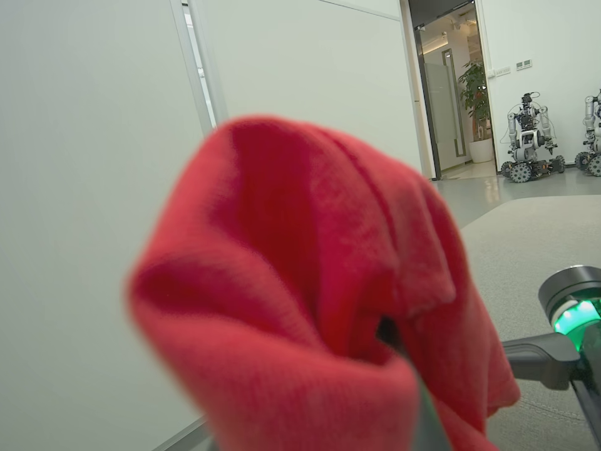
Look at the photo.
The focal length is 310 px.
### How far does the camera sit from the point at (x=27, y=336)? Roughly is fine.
24 inches

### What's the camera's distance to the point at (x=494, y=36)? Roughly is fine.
129 inches

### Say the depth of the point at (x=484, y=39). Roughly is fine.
133 inches

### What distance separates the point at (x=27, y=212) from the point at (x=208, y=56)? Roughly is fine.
22 inches

